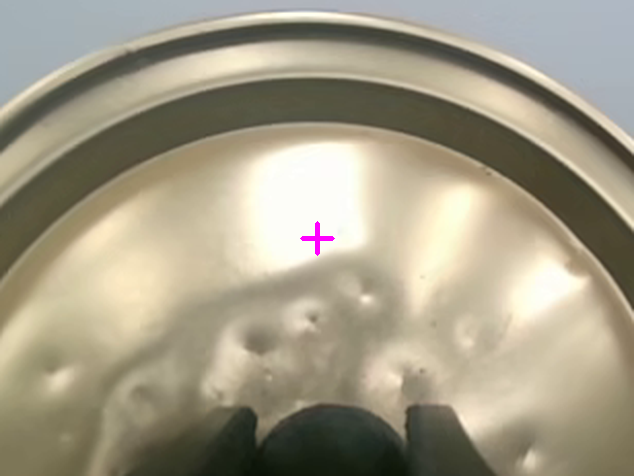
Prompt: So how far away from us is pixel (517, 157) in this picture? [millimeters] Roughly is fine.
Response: 160 millimeters

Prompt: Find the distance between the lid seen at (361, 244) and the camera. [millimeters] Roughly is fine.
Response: 159 millimeters

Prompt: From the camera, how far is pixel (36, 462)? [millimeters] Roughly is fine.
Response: 152 millimeters

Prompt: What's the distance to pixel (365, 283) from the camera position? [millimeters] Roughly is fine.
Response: 157 millimeters

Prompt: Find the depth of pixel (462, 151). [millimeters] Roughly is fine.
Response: 164 millimeters

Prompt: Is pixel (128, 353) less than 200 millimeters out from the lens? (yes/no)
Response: yes

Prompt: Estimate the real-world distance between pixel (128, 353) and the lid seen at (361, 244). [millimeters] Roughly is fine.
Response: 48 millimeters

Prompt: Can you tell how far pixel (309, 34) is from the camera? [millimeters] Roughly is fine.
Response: 162 millimeters

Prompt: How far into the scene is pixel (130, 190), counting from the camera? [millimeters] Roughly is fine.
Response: 164 millimeters

